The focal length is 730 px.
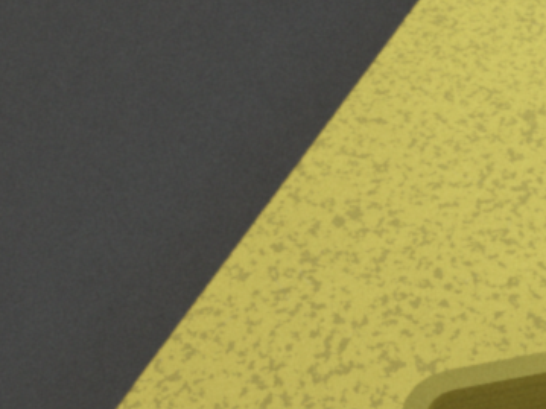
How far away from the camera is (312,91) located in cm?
164.9

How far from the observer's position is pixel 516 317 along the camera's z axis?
282mm

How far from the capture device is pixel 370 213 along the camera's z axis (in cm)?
33.8

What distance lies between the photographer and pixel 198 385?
28.3 cm

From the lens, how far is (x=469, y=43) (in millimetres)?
432

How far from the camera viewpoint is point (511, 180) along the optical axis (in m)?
0.34
